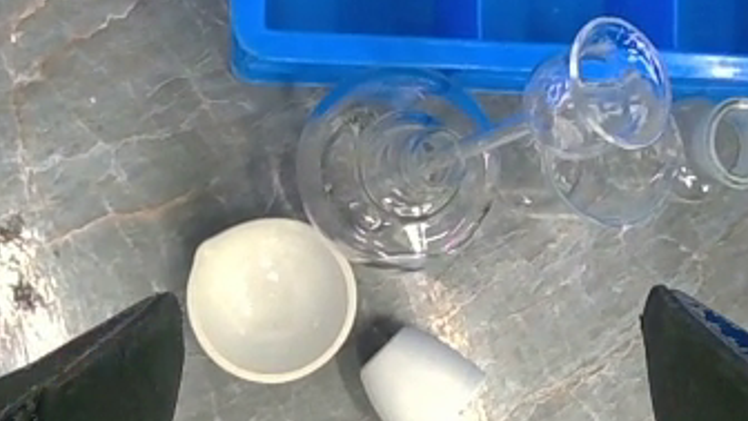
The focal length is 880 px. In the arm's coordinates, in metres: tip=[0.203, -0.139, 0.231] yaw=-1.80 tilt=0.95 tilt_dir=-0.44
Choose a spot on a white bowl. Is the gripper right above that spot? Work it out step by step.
White bowl: at (268, 286)
Spot straight below the gripper: (275, 276)
Offset right in the picture: about -0.002 m
Offset up in the picture: about -0.004 m
Picture right, in the arm's axes = (cos(yaw), sin(yaw)) = (cos(-1.80), sin(-1.80)) = (-0.227, -0.974)
Picture up, in the arm's axes = (-sin(yaw), cos(yaw)) = (0.974, -0.227)
Move = offset right * picture right + offset up * picture up = -0.002 * (-0.227, -0.974) + (-0.004) * (0.974, -0.227) = (-0.003, 0.003) m
New position = tip + move = (0.203, -0.139) + (-0.003, 0.003) = (0.200, -0.136) m
Length of the move = sqrt((-0.003)^2 + 0.003^2) = 0.004 m
Lined up (within 0.02 m)? 0.004 < 0.02, so yes
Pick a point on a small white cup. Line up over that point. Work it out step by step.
Small white cup: at (421, 382)
Spot straight below the gripper: (275, 276)
Offset right in the picture: about 0.055 m
Offset up in the picture: about -0.042 m
Picture right, in the arm's axes = (cos(yaw), sin(yaw)) = (cos(-1.80), sin(-1.80)) = (-0.227, -0.974)
Picture up, in the arm's axes = (-sin(yaw), cos(yaw)) = (0.974, -0.227)
Move = offset right * picture right + offset up * picture up = 0.055 * (-0.227, -0.974) + (-0.042) * (0.974, -0.227) = (-0.053, -0.044) m
New position = tip + move = (0.203, -0.139) + (-0.053, -0.044) = (0.150, -0.183) m
Length of the move = sqrt((-0.053)^2 + (-0.044)^2) = 0.069 m
Lined up already (within 0.02 m)? 0.069 >= 0.02, so no
